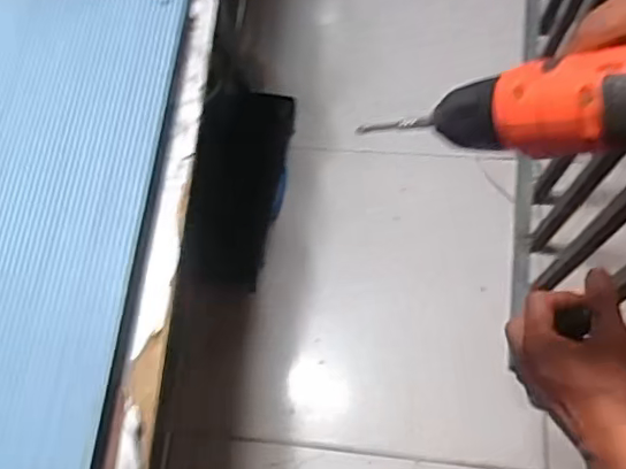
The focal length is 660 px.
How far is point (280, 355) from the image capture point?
125.5 cm

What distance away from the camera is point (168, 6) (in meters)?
0.60

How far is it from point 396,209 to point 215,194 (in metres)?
0.36

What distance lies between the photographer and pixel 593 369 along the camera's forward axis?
0.48 metres

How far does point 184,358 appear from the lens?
1.21m

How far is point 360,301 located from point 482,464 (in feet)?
1.20

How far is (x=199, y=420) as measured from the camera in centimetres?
115.9

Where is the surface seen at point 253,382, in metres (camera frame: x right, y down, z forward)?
(-0.113, 0.278, 1.230)

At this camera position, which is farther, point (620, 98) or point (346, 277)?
point (346, 277)

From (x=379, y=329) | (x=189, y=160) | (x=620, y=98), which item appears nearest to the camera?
(x=620, y=98)

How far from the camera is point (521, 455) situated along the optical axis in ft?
3.71

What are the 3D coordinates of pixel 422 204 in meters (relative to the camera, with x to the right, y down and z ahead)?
(0.203, -0.056, 1.263)

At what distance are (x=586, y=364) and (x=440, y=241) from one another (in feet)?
2.53

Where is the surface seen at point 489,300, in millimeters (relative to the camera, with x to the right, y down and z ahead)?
(312, 119, 1211)

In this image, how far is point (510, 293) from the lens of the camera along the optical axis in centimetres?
119.4

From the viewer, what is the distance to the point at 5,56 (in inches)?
23.38

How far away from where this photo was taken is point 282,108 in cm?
140.5

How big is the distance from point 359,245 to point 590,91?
42.58 inches

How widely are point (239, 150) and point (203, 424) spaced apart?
21.74 inches

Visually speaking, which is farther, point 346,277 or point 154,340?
point 346,277

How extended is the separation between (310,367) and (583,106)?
3.275 ft

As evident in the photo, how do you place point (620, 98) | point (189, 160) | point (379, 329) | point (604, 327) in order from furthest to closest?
point (379, 329)
point (189, 160)
point (604, 327)
point (620, 98)

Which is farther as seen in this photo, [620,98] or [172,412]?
[172,412]
